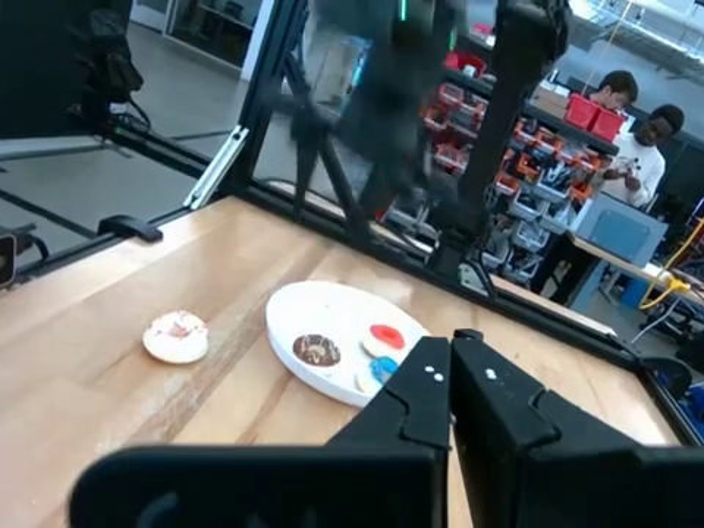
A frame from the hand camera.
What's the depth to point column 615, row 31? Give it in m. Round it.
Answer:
4.1m
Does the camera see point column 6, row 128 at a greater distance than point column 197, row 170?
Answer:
yes
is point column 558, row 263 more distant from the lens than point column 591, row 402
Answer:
yes
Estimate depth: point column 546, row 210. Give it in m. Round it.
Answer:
2.1m
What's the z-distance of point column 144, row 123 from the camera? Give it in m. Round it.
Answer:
0.8m
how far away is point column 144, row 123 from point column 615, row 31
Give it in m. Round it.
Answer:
4.6m
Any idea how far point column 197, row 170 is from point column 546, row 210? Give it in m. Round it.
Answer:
1.8m
